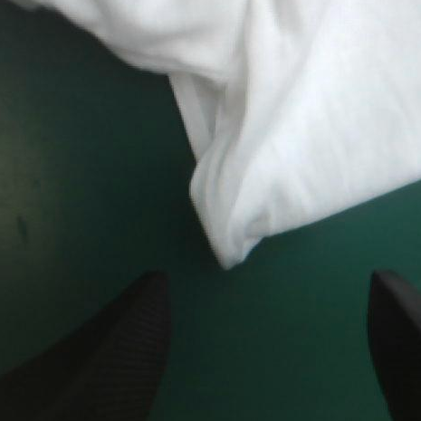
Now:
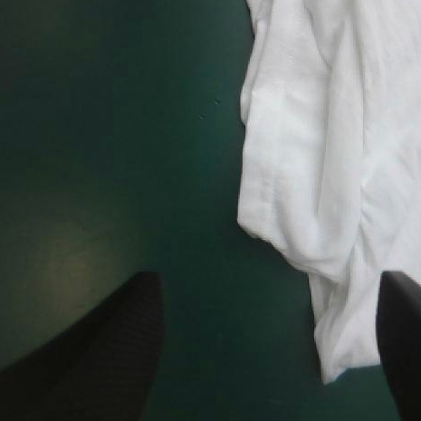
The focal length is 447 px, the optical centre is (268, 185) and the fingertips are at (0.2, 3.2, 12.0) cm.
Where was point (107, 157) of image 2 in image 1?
out of view
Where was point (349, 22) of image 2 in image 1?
out of view
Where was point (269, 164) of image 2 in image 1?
out of view
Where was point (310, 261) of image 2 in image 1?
[157, 39]
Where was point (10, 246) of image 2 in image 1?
out of view
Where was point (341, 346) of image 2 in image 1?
[246, 203]
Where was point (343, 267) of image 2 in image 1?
[232, 51]
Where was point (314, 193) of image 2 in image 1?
out of view
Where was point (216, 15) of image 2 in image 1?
out of view
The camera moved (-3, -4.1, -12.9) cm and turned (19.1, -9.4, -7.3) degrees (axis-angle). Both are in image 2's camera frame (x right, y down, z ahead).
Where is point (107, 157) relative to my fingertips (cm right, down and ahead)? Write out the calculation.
In image 1: out of view, so can't triangulate
Depth: about 27.5 cm
Right of the camera = (x - centre x) * depth / focal length = (107 - 268) * 27.5 / 447 = -9.9 cm
Down from the camera = (y - centre y) * depth / focal length = (157 - 185) * 27.5 / 447 = -1.7 cm
From the fingertips = (right, down, depth) - fingertips = (-9.9, -1.7, 27.5) - (0.2, 3.2, 12.0) = (-10.1, -4.9, 15.5) cm
Would the fingertips close on that exact spot? no
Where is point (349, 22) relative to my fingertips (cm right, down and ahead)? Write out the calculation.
In image 1: out of view, so can't triangulate
Depth: about 27.9 cm
Right of the camera = (x - centre x) * depth / focal length = (349 - 268) * 27.9 / 447 = 5.1 cm
Down from the camera = (y - centre y) * depth / focal length = (22 - 185) * 27.9 / 447 = -10.2 cm
From the fingertips = (right, down, depth) - fingertips = (5.1, -10.2, 27.9) - (0.2, 3.2, 12.0) = (4.9, -13.4, 15.9) cm
Would the fingertips close on that exact spot? no
